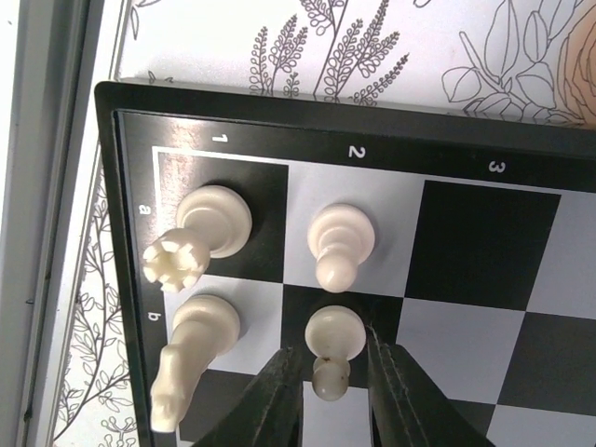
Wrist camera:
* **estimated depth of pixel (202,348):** 9.8 centimeters.
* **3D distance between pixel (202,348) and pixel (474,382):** 7.5 centimeters.
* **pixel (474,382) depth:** 10.8 centimeters.
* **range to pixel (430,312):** 10.2 centimeters.
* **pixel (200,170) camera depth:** 9.8 centimeters.
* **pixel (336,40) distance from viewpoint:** 9.7 centimeters.
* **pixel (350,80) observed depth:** 10.0 centimeters.
